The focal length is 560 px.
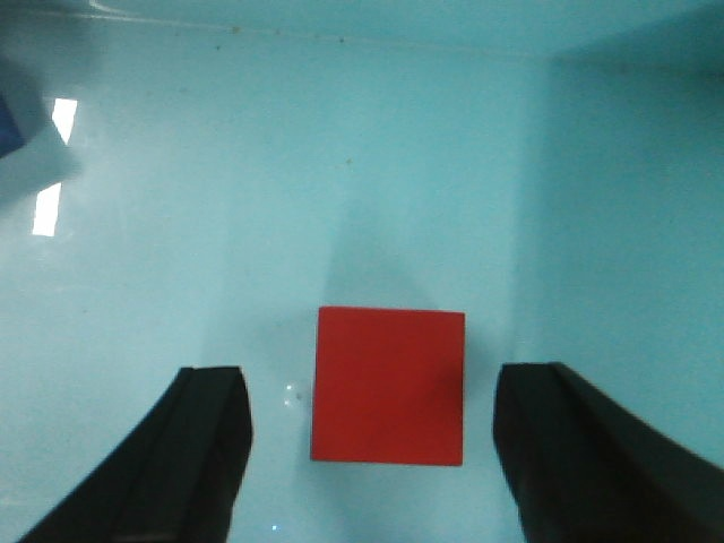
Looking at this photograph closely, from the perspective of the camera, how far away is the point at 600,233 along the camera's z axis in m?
0.179

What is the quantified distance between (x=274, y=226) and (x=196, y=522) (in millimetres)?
108

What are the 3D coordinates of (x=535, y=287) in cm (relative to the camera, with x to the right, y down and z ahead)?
(5.5, 1.1, 17.6)

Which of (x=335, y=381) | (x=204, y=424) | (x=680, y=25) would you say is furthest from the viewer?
(x=680, y=25)

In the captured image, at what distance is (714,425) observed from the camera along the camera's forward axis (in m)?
0.172

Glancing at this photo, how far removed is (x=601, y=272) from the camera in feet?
0.581

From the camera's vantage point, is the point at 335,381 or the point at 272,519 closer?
the point at 335,381

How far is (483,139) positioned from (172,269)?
4.20 inches

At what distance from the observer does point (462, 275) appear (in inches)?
6.91

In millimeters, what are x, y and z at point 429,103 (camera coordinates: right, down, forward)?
(22, -48, 182)

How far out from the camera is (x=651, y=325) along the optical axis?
0.176 metres

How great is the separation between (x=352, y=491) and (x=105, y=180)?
12.2 centimetres

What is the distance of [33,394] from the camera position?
168 mm

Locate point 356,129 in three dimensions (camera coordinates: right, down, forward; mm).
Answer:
(-1, -39, 180)

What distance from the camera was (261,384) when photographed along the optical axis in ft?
0.557

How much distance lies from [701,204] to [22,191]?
0.214 meters

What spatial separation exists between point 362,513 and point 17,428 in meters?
0.105

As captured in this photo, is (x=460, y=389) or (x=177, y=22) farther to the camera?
(x=177, y=22)

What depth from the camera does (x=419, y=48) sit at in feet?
0.600

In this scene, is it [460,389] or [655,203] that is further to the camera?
[655,203]

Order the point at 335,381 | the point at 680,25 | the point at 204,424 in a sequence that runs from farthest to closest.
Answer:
the point at 680,25, the point at 335,381, the point at 204,424

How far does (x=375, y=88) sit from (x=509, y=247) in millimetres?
67

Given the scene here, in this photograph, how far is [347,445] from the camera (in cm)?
13.3
